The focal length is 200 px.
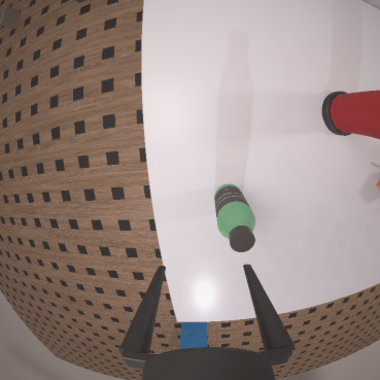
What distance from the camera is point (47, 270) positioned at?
1.75 meters

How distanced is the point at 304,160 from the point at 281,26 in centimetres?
27.1

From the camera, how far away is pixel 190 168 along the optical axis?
0.35m

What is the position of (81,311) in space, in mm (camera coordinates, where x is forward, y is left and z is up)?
(1919, 1412, -1518)

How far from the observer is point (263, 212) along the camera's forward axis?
1.200 feet

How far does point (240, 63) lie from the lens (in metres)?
0.29

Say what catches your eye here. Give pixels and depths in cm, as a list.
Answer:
- bottle (235, 217): 23.7 cm

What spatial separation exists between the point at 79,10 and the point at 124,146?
51.09 inches

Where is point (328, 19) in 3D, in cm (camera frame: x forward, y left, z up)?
(22.7, -27.8, 36.7)

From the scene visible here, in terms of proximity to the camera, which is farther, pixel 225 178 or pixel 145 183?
pixel 145 183

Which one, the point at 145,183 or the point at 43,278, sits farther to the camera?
the point at 43,278

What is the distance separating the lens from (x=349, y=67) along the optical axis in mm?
256

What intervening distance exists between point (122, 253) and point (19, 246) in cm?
151.5

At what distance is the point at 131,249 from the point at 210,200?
1355 millimetres

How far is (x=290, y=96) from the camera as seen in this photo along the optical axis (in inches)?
11.64

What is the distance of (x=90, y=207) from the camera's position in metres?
1.44

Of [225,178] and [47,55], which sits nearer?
[225,178]

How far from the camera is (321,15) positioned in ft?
0.74
